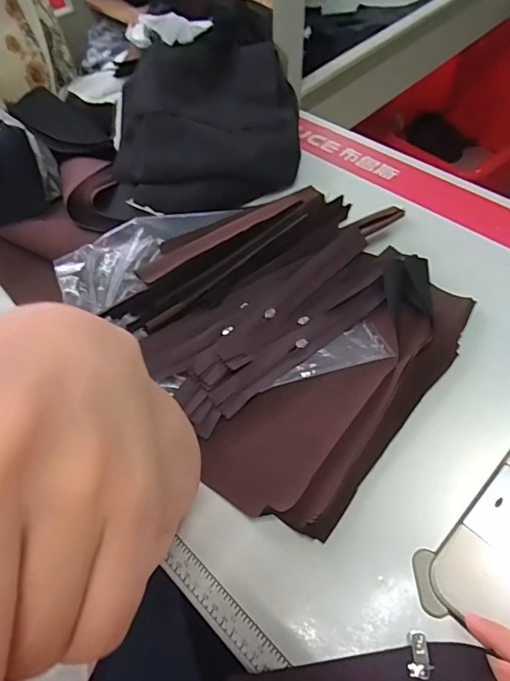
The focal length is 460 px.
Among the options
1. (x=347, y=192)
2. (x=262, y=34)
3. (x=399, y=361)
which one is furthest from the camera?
(x=262, y=34)

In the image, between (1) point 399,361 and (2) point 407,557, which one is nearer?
(2) point 407,557

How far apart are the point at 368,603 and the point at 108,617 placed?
257 millimetres

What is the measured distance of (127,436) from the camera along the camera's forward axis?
0.113 m

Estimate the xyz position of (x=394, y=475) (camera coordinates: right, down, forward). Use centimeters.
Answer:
(10.9, 10.6, 35.8)

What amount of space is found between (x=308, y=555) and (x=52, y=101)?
2.552 feet

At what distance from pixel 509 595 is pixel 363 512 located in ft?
0.347

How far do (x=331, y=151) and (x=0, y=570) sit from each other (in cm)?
62.0

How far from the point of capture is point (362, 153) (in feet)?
1.983

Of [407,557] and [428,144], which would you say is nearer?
[407,557]

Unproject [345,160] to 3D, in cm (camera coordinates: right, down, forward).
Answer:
(11.6, -22.9, 59.2)

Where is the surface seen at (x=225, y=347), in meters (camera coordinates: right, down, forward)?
(-0.027, 0.006, 0.402)

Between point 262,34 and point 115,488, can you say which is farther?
point 262,34

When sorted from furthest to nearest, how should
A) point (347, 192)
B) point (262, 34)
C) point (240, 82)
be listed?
point (262, 34) > point (240, 82) > point (347, 192)

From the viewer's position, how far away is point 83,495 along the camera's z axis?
0.310 feet

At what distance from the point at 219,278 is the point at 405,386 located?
194 millimetres

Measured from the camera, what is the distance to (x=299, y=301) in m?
0.436

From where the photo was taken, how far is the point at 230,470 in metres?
0.351

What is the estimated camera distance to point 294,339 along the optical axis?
0.414m

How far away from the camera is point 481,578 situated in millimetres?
318

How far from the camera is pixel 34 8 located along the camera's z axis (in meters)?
0.734

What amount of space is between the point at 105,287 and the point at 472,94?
1.621 metres

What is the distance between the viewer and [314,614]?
309 millimetres
